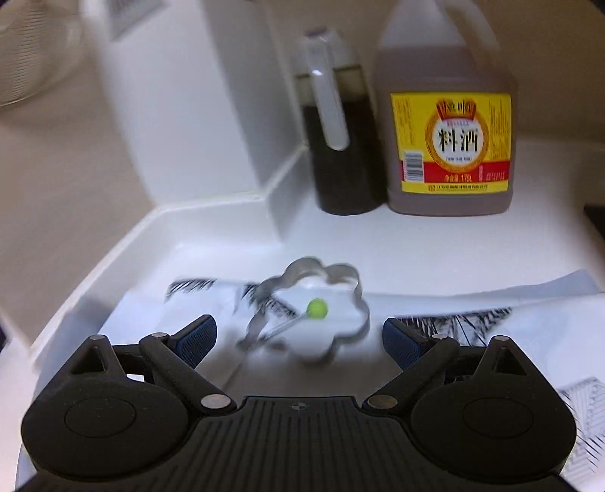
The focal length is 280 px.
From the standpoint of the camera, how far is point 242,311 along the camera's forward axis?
0.205m

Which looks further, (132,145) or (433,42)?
(132,145)

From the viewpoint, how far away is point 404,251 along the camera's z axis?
9.18 inches

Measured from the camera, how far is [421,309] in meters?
0.161

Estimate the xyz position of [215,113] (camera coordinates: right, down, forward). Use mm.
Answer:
(-77, -122, 223)

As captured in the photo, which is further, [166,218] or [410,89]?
[166,218]

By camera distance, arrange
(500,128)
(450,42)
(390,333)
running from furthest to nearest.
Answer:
(500,128)
(450,42)
(390,333)

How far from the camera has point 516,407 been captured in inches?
1.71

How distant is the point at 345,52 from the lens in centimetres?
21.5

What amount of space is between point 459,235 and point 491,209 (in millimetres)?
53

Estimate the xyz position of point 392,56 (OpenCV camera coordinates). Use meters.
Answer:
(0.077, -0.163, 0.189)

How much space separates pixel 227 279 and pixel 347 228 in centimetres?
12.6

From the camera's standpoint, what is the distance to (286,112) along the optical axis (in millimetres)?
309

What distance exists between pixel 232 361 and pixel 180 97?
0.230 m

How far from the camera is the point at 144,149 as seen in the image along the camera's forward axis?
0.261 meters

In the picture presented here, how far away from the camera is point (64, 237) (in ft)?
0.647

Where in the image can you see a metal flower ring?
[362, 315]

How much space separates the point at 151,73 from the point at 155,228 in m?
0.172
